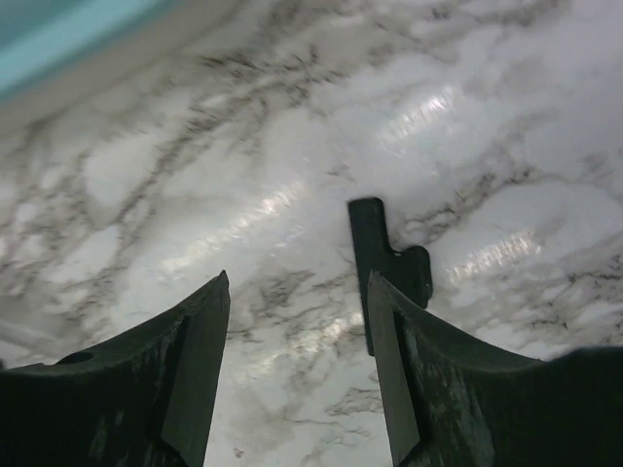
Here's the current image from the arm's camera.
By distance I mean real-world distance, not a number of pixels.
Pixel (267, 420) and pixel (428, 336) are 0.22 m apart.
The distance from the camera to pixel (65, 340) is 0.30 m.
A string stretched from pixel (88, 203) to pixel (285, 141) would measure 0.16 m.
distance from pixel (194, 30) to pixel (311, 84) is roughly 0.08 m
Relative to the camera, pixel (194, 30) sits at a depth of 0.22 m.
